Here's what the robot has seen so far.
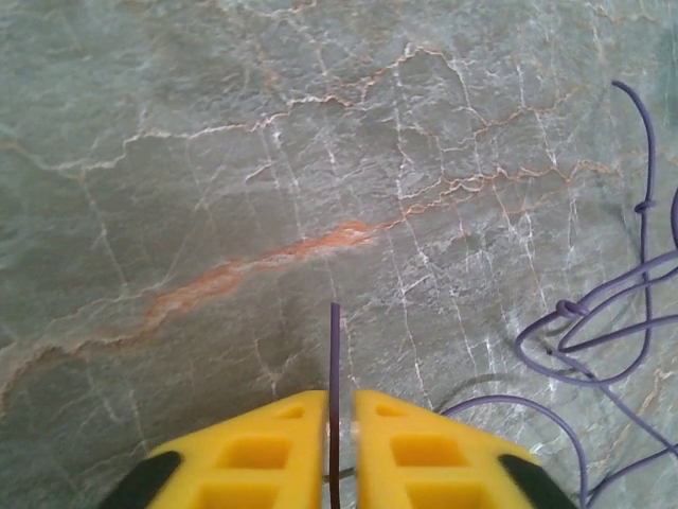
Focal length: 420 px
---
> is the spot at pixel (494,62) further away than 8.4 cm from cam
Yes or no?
yes
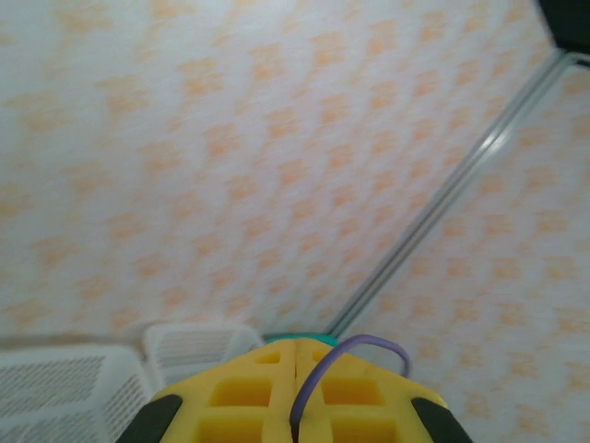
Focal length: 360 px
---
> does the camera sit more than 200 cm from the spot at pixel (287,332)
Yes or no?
no
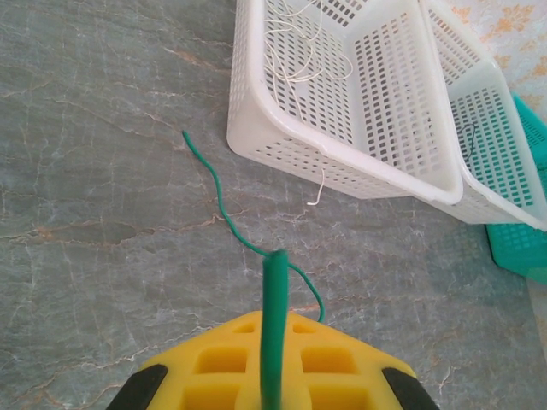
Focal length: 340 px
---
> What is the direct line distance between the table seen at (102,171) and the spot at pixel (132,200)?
2.9 cm
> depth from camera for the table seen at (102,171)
24.4 cm
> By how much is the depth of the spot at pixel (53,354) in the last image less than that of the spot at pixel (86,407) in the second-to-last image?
37.2 cm
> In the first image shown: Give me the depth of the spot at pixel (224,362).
8.7 cm
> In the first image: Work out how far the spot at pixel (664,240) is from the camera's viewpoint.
17.0 cm
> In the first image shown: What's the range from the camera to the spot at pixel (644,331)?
16.6 cm
